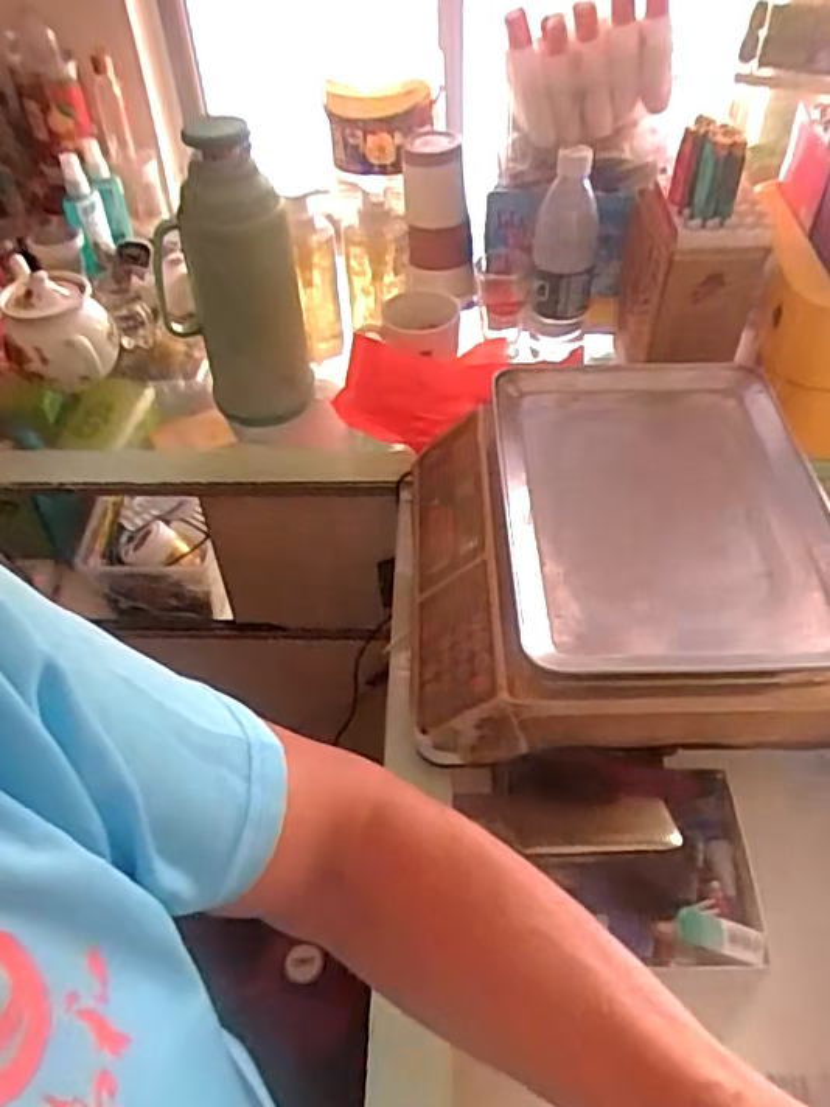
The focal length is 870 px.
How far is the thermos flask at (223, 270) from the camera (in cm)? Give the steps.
Edges: (199, 117), (251, 427)
True size ≈ 31.1 cm
Size in pixels = sqrt((251 - 199)^2 + (427 - 117)^2) = 314 px
Depth = focal length * true size / size in pixels = 870 * 31.1 / 314 = 86.2 cm
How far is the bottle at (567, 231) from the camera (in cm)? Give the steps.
Edges: (573, 145), (557, 339)
True size ≈ 20.4 cm
Size in pixels = sqrt((573 - 557)^2 + (339 - 145)^2) = 195 px
Depth = focal length * true size / size in pixels = 870 * 20.4 / 195 = 91.0 cm
